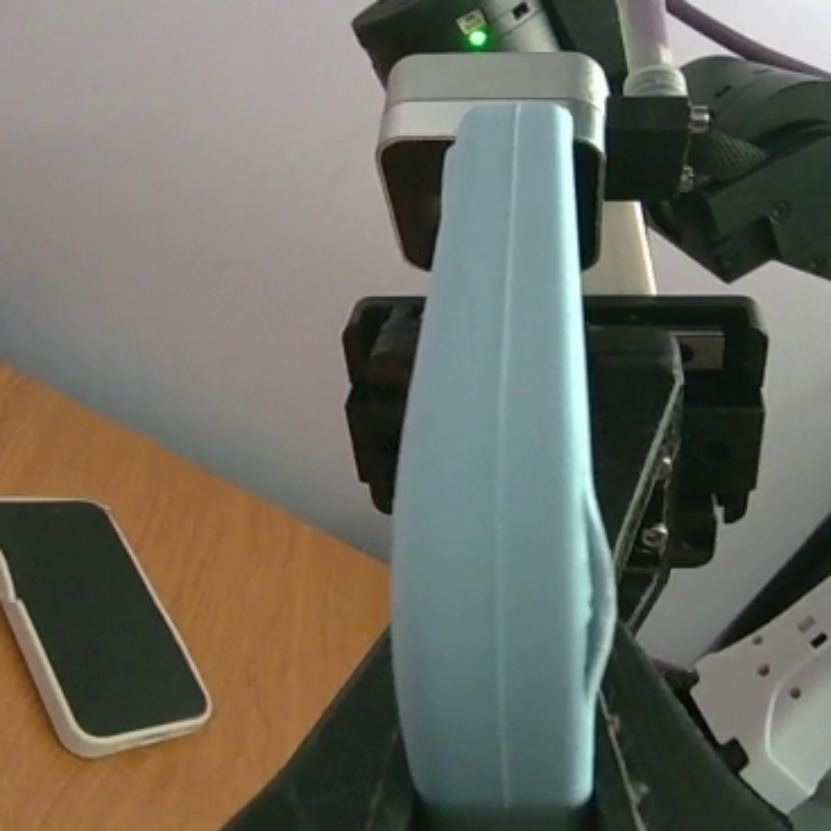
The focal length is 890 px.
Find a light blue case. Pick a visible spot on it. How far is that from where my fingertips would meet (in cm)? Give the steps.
Where the fingertips would meet: at (503, 659), depth ≈ 9.5 cm
Light blue case: at (501, 549), depth ≈ 6.3 cm
Forward = object depth − fingertip depth = 6.3 − 9.5 = -3.2 cm
Right of the fingertips ≈ -0.1 cm
Down from the fingertips ≈ -2.0 cm
Distance = √(forward² + right² + down²) = √((-3.2)² + (-0.1)² + (-2.0)²) = 3.8 cm
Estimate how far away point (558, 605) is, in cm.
6.2
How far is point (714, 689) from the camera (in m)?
0.43
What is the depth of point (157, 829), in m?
0.37
